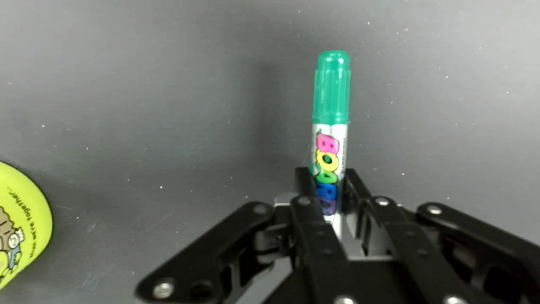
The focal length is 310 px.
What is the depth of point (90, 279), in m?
0.23
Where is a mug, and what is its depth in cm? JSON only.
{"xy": [25, 209], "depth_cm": 19.3}
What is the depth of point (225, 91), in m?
0.19
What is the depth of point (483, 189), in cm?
21.9
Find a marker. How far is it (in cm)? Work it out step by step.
Pixel: (332, 73)
Edges: (311, 143), (345, 145)
Size in pixels = √((345 - 311)² + (145 - 143)²) = 34 px
True size ≈ 1.7 cm
Depth = focal length · true size / size in pixels = 310 · 1.7 / 34 = 15.5 cm
